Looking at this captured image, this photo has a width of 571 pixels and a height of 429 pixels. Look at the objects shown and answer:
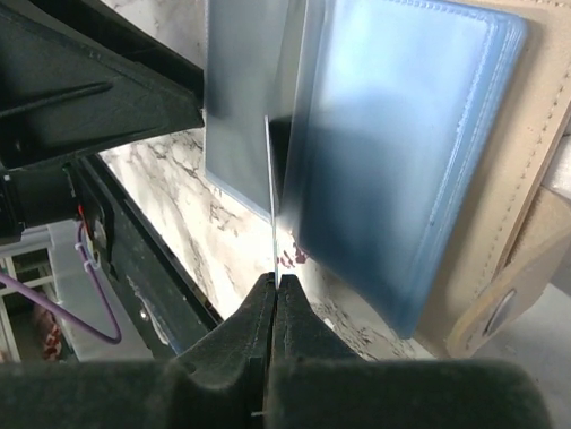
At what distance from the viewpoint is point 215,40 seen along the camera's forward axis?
182mm

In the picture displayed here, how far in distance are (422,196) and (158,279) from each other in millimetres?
286

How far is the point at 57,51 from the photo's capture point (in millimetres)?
168

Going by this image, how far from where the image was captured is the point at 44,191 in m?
0.47

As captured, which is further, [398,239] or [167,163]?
[167,163]

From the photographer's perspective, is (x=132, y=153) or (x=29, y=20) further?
(x=132, y=153)

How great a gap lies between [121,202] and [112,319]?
15.7 cm

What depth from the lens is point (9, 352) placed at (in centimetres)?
238.2

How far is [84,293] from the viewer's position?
0.67 metres

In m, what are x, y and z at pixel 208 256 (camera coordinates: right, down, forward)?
(-0.047, 0.026, 0.274)

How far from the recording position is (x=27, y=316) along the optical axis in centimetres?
283.3

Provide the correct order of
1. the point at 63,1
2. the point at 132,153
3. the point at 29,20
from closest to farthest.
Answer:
the point at 29,20 → the point at 63,1 → the point at 132,153

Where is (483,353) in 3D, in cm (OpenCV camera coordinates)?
(5.9, 4.2, 12.9)

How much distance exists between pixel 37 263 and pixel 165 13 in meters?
2.89

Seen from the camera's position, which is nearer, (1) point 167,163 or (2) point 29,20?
(2) point 29,20

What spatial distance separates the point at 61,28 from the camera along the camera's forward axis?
0.540ft

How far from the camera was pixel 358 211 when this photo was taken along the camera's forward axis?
0.15 m

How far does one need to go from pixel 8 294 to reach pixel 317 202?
304.8cm

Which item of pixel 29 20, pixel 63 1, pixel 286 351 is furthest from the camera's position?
pixel 63 1

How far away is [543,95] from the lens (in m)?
0.10

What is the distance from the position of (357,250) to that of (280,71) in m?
0.07

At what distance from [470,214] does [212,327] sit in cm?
23.2

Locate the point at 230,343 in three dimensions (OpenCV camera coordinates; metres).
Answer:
(-0.011, 0.025, 0.087)
